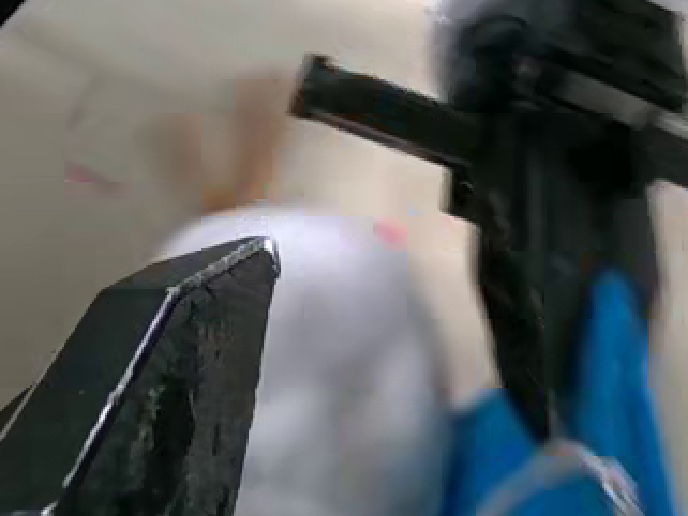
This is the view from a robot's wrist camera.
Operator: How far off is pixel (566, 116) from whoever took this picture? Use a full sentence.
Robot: Pixel (566, 116) lies at roughly 16.6 cm from the camera.
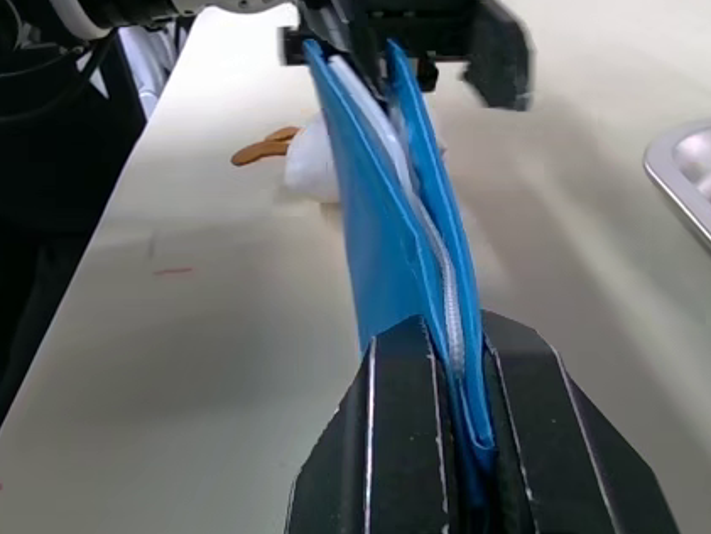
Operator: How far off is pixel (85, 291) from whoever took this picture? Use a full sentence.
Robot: Pixel (85, 291) lies at roughly 27.7 cm from the camera.
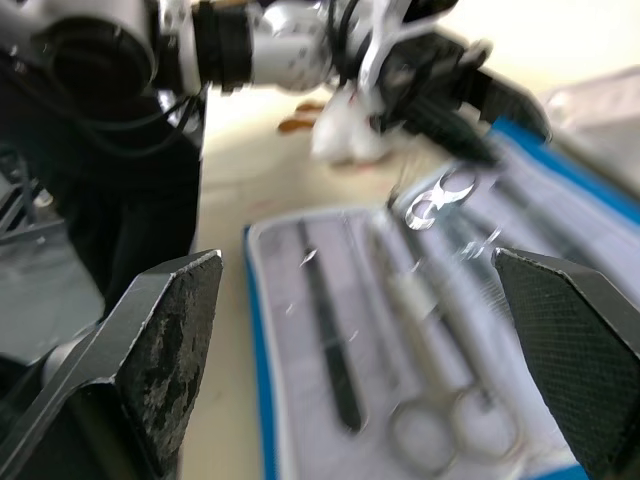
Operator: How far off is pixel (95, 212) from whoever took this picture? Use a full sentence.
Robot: Pixel (95, 212) lies at roughly 85.0 cm from the camera.
